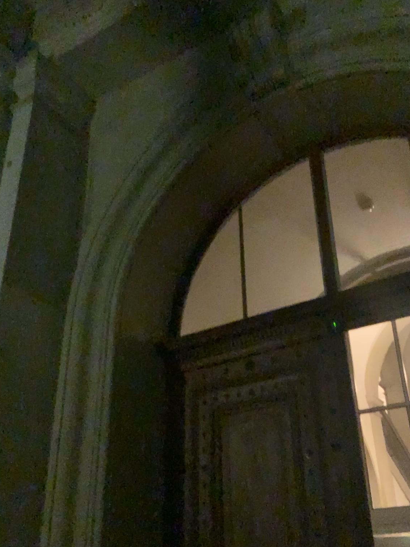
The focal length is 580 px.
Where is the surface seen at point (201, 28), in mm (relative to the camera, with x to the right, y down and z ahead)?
(-20, -1673, 4023)

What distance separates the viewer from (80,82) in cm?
442

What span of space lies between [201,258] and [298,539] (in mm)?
2299

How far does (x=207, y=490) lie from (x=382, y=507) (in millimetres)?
1093

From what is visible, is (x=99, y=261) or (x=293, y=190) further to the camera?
(x=293, y=190)

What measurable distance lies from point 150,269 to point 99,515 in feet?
5.32

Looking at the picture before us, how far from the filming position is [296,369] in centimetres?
345

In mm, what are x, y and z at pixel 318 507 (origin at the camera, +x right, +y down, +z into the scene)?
(604, 1248, 3043)

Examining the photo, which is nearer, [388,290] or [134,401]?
[388,290]

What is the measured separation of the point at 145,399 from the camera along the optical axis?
148 inches

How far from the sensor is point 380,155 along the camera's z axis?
4217 millimetres

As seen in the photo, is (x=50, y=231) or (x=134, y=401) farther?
(x=50, y=231)

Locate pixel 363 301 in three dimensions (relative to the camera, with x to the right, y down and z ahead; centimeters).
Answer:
(90, 16, 326)

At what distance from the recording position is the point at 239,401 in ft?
11.8

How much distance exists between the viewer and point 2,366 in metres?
3.35

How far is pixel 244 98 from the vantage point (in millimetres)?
3789

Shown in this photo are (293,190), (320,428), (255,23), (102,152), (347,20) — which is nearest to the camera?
(320,428)

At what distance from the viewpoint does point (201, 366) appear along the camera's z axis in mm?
3825

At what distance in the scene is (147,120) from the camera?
424cm

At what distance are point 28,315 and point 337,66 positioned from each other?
2.40 m

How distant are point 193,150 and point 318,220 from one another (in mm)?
959

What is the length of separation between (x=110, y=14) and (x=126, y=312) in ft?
6.91

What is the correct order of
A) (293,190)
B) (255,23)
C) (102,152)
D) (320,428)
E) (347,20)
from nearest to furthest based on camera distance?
(320,428) → (347,20) → (255,23) → (102,152) → (293,190)
